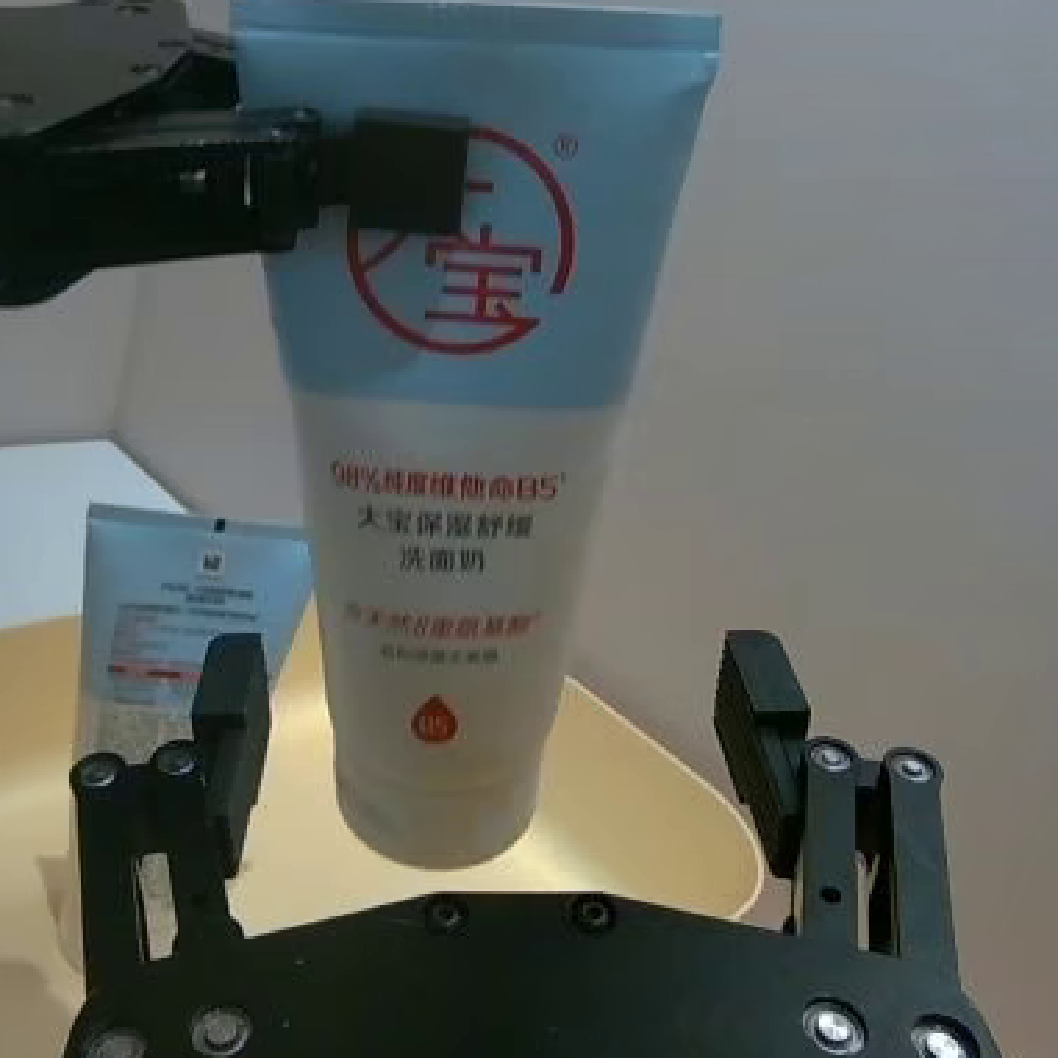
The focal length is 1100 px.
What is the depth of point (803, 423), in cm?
42.5
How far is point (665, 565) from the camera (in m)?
0.477
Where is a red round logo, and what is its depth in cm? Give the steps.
Location: (490, 281)
Edge pixels: (387, 327), (557, 184)
Apparent size = √((557 - 387)² + (327 - 184)²) = 222 px
Physical size ≈ 3.6 cm
Distance from the camera = focal length × physical size / apparent size = 1100 × 3.6 / 222 = 17.8 cm
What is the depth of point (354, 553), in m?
0.207
